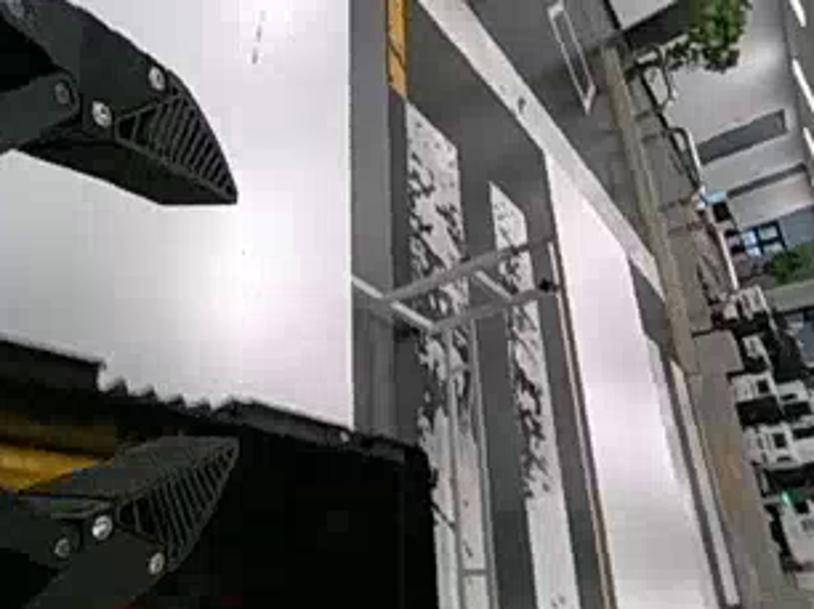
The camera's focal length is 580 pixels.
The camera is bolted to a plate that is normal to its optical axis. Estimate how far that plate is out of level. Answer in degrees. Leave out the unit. 58
